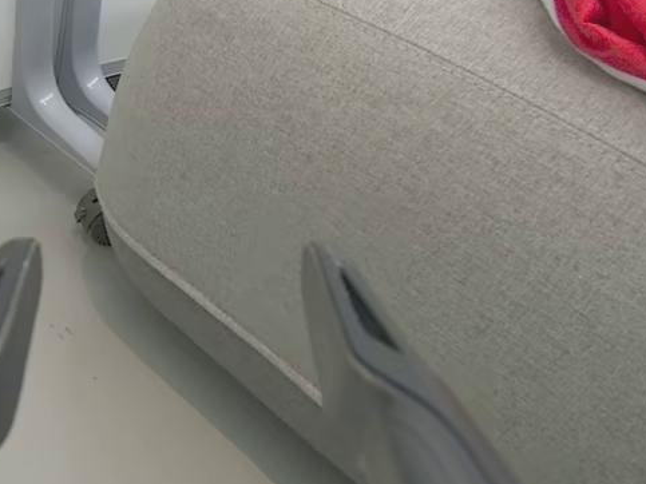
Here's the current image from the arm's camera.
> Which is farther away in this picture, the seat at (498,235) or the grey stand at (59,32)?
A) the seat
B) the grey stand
B
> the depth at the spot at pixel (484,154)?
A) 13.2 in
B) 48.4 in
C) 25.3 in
A
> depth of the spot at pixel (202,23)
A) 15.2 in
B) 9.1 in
A
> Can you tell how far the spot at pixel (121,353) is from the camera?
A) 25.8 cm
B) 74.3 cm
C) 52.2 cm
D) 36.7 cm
C
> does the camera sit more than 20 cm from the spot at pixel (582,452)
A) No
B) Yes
B
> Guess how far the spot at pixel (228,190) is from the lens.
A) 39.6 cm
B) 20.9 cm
A
